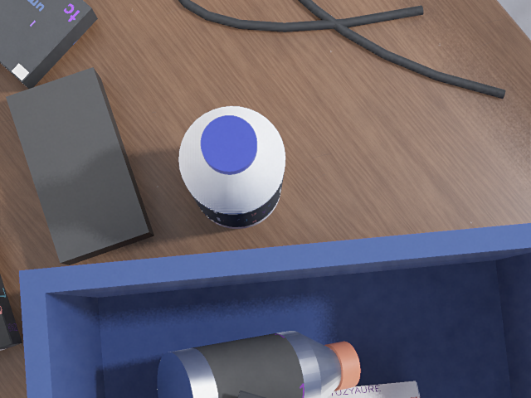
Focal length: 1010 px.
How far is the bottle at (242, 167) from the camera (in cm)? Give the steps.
Real size ≈ 6.0 cm
Edge pixels: (179, 167), (284, 167)
Size in the image = 284 − 179 = 105 px
Distance = focal length × real size ÷ size in the image = 1010 × 6.0 ÷ 105 = 57.7 cm
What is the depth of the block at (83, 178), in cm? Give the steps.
Real size ≈ 12.1 cm
Edge pixels: (51, 81), (108, 252)
Size in the image = √((108 − 51)² + (252 − 81)²) = 180 px
Distance = focal length × real size ÷ size in the image = 1010 × 12.1 ÷ 180 = 67.9 cm
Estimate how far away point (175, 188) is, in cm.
70.0
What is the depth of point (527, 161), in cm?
70.3
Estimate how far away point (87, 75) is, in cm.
67.6
